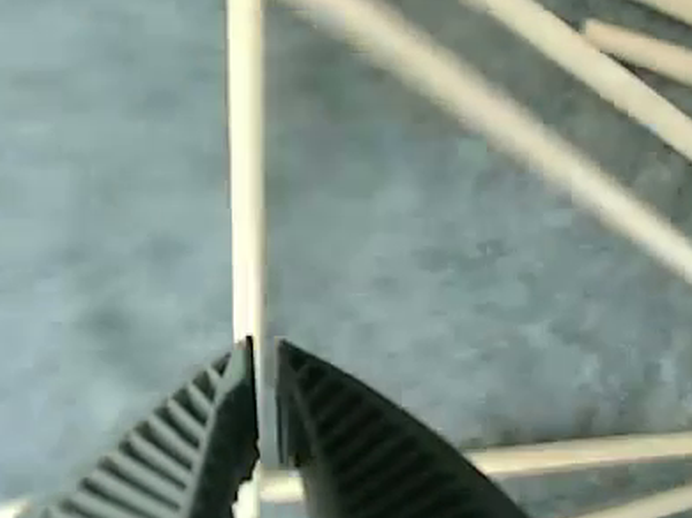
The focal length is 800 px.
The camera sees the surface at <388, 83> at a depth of 6.0in.
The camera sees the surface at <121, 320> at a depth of 7.0in.
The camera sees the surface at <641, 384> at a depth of 6.9in.
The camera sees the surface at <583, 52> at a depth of 5.9in.
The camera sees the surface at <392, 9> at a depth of 5.8in.
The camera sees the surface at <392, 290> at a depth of 6.6in.
